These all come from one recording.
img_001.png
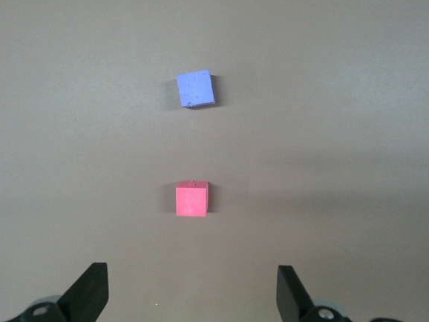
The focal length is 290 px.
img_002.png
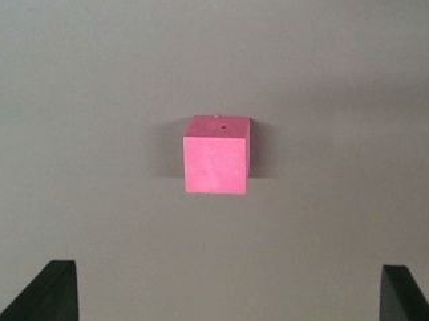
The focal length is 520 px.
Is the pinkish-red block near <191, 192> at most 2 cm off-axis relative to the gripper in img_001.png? no
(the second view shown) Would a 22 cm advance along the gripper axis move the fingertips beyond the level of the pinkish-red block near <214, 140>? no
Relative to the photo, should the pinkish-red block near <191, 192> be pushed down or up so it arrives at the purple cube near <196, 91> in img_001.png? up
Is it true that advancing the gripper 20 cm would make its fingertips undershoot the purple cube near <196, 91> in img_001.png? yes
